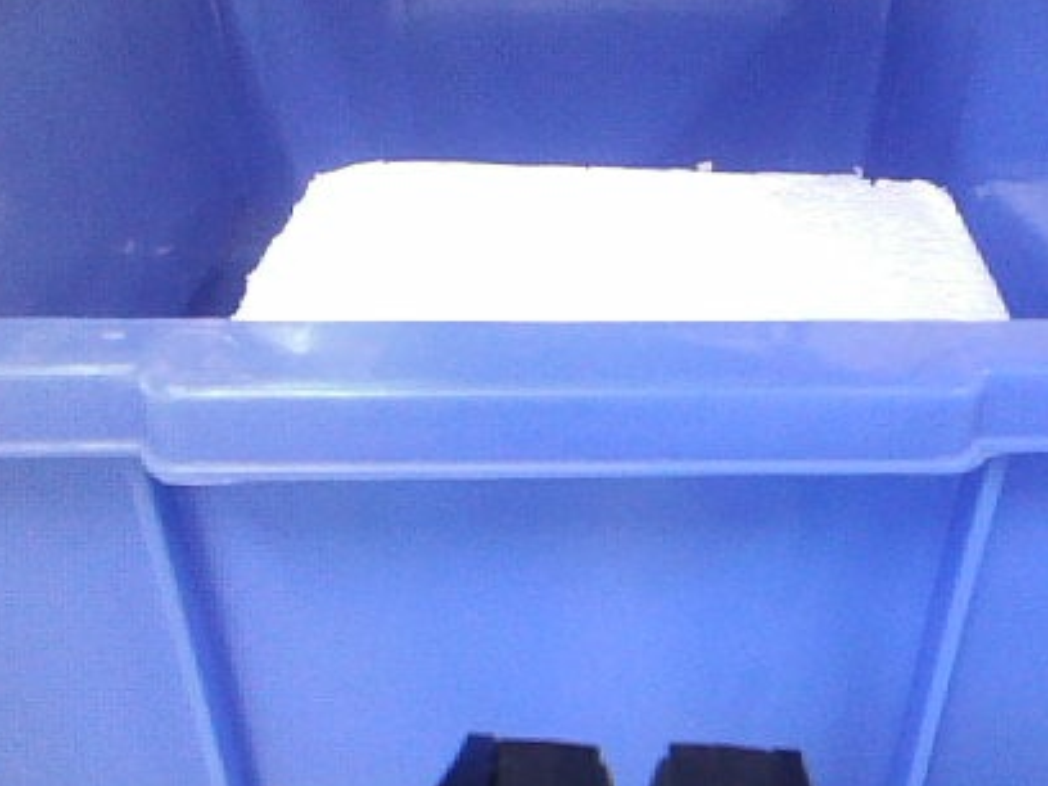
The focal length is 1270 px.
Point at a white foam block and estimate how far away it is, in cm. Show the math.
Position in the image: (622, 245)
Edge pixels: (274, 240), (978, 247)
Apparent size = √((978 - 274)² + (247 - 240)²) = 704 px
Real size ≈ 25.3 cm
Depth = focal length × real size / apparent size = 1270 × 25.3 / 704 = 45.6 cm
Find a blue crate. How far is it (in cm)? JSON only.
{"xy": [568, 558], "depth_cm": 21.8}
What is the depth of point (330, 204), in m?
0.476
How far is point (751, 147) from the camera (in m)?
0.630
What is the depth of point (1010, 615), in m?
0.234
